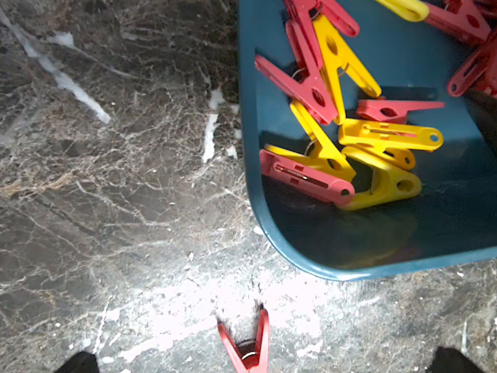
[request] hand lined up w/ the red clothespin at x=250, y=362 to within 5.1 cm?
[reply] no
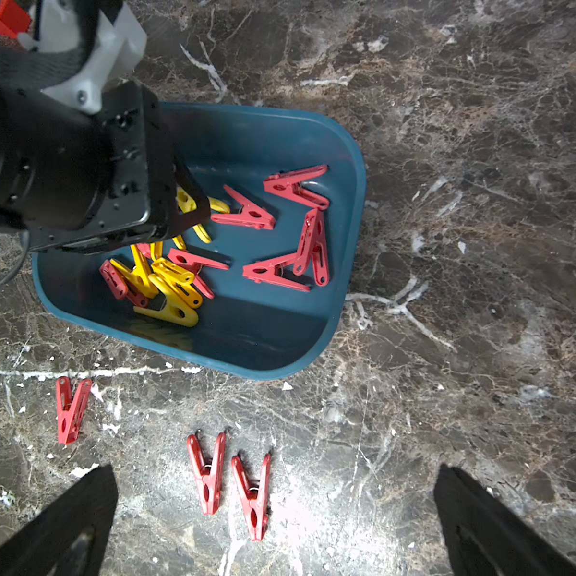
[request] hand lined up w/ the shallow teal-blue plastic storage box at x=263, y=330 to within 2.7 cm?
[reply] no
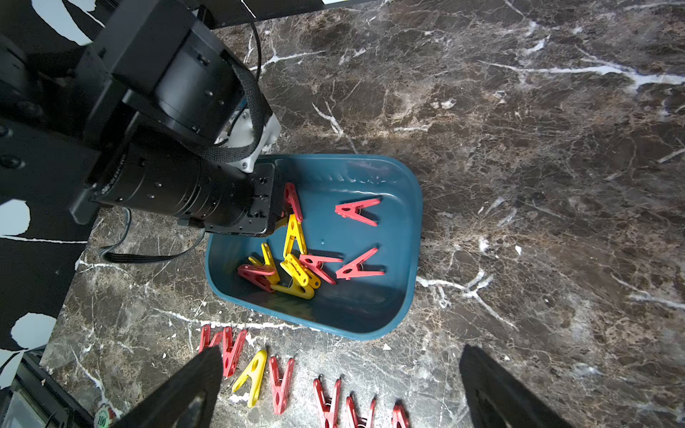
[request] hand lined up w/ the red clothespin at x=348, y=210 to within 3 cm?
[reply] no
